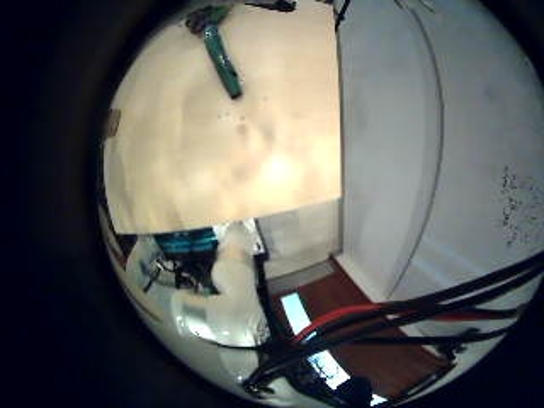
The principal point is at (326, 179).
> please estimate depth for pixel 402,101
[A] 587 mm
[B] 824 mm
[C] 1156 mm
A
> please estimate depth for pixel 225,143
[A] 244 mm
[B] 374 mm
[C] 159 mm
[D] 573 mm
A
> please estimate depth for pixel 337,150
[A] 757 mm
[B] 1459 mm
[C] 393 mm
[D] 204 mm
C
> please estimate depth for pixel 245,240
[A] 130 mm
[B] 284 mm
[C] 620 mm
B
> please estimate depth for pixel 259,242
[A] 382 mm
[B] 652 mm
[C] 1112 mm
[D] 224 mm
A
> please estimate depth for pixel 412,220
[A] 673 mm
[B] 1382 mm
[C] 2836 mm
A
